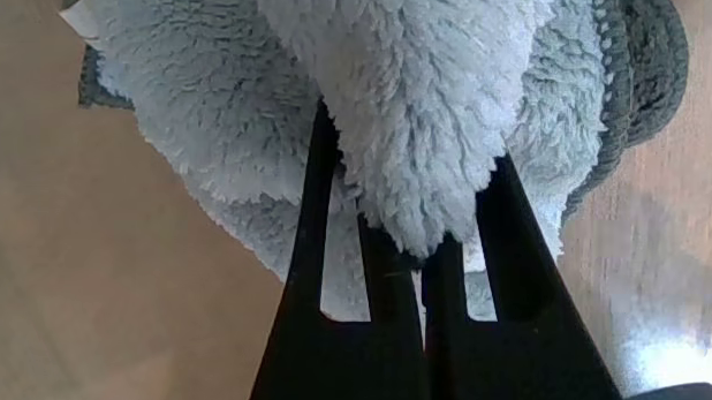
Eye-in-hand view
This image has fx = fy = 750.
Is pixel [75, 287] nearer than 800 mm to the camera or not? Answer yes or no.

yes

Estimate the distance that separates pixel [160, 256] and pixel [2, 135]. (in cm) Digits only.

9.5

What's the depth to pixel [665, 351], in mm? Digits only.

710

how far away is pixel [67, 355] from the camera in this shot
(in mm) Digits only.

346

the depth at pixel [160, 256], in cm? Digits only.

35.0

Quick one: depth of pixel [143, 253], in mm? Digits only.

344

